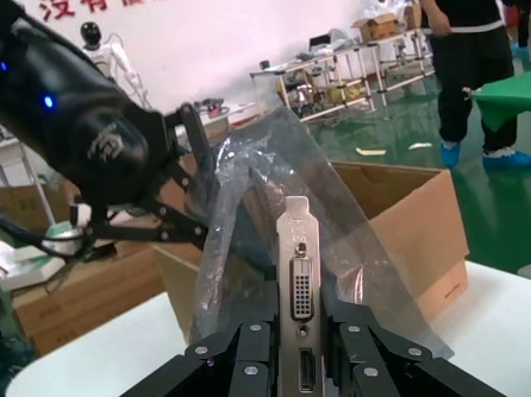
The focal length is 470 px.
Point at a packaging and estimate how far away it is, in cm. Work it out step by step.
Pixel: (379, 26)
Endpoints: (361, 31), (398, 22)
Size in pixels = sqrt((398 - 361)^2 + (31 - 22)^2) = 38 px
Real size: about 39.8 cm
Depth = focal length * real size / size in pixels = 470 * 39.8 / 38 = 492.3 cm
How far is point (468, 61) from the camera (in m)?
2.454
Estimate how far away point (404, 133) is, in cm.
388.5
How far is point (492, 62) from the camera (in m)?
2.446
